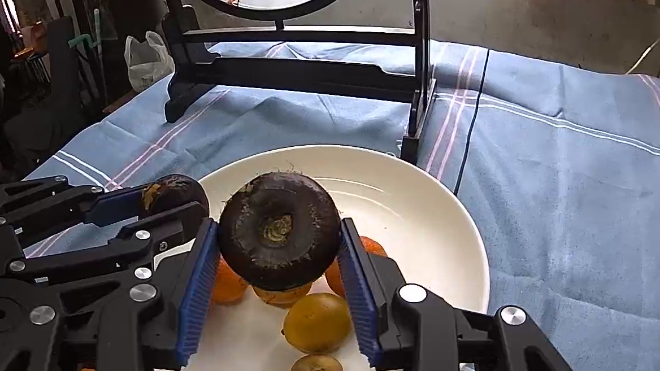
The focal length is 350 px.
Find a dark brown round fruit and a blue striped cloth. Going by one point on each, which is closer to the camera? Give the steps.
Dark brown round fruit: pixel (278, 232), depth ≈ 10.9 cm
Blue striped cloth: pixel (573, 148), depth ≈ 27.7 cm
Comparison: 10.9 < 27.7
Closer to the camera: dark brown round fruit
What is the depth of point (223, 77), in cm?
49.2
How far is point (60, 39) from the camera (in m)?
1.674
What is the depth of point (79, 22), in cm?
166.2
